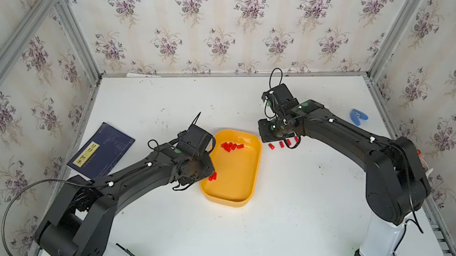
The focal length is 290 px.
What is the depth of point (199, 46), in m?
1.17
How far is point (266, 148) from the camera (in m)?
1.00
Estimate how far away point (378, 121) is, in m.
1.09
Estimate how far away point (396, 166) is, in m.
0.55
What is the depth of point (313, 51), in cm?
119.9
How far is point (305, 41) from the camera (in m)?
1.16
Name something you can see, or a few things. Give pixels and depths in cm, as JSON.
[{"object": "pink pen cup", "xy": [423, 162], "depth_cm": 85.1}]
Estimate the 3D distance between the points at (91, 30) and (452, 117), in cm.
125.0
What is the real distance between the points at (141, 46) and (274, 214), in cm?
79.5
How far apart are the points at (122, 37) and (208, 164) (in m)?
0.65
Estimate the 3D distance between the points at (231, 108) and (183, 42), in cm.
32.7
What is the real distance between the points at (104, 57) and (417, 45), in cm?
117.9
